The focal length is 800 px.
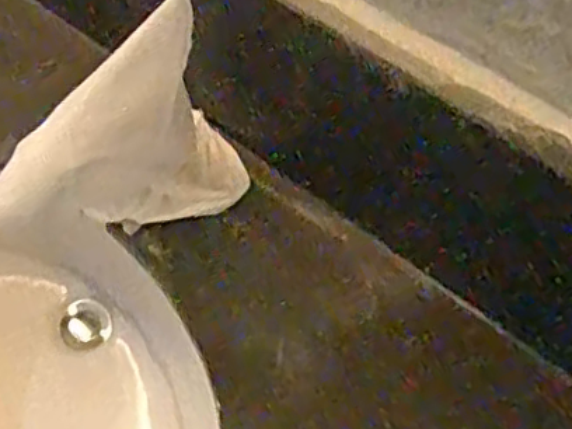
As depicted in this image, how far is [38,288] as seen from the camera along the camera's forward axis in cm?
80.6

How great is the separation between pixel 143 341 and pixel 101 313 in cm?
8.8

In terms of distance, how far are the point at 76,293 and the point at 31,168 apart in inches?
13.97

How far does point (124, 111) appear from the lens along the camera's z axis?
1.686 ft

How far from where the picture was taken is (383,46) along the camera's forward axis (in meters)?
0.52

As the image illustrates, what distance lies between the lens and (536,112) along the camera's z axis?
20.00 inches

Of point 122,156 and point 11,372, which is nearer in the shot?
point 122,156

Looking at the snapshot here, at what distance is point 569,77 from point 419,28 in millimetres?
87

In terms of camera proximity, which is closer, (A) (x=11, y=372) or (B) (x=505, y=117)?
(B) (x=505, y=117)

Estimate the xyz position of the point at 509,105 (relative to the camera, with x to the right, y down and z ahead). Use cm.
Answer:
(13.0, -6.7, 51.4)

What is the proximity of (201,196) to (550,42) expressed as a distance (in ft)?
0.96

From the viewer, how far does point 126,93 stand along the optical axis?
0.51 metres

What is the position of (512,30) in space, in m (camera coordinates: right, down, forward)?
(0.123, -0.104, 0.476)

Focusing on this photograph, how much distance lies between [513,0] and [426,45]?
65 millimetres

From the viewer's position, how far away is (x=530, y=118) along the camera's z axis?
511 millimetres

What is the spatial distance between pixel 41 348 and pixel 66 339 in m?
0.03

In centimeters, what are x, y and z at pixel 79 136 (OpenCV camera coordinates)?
(-13.4, -5.0, 50.3)

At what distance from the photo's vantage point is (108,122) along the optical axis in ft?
1.67

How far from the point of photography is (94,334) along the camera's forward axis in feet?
2.68

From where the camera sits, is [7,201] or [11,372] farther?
[11,372]

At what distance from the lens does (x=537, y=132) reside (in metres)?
0.51
